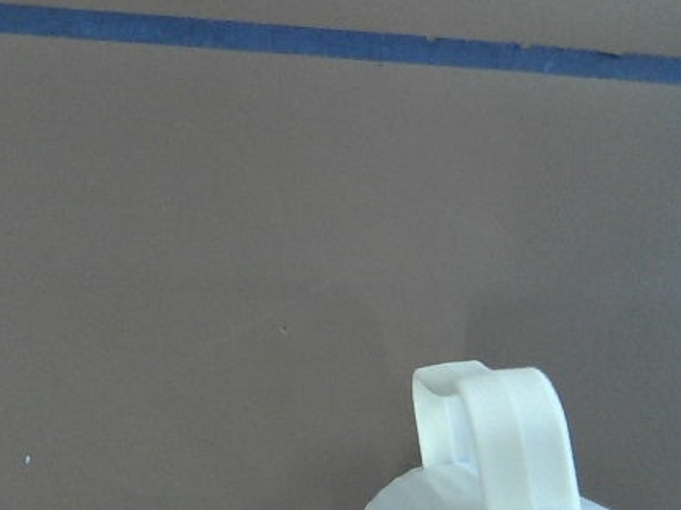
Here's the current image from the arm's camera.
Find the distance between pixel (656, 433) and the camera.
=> 24.7 centimetres.
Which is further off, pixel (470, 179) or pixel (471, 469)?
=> Pixel (470, 179).
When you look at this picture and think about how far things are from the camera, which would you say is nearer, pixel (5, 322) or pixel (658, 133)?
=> Pixel (5, 322).
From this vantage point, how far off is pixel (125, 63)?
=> 24.8 centimetres.
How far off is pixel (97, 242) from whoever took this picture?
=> 23.7 centimetres.
